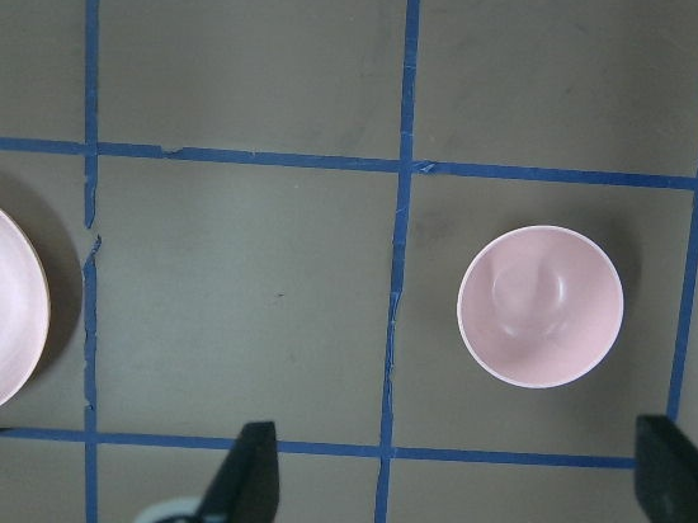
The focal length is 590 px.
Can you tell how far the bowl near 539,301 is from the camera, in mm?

475 millimetres, roughly.

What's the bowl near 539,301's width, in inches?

About 4.7 inches, judging by the image.

